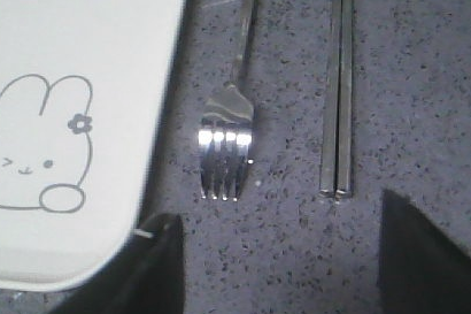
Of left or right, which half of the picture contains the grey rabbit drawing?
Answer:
Left.
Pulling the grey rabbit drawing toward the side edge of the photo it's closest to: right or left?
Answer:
Left.
